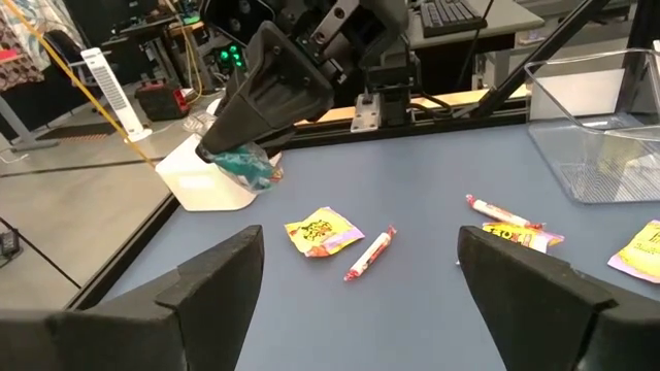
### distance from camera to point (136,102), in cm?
Estimated at 384.2 cm.

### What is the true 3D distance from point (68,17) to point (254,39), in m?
roughly 4.834 m

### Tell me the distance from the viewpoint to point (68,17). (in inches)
Approximately 143.6 in.

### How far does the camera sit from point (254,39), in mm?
Roughly 200 mm from the viewpoint.

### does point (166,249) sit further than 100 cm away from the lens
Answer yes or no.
no

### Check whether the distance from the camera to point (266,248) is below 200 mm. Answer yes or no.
no

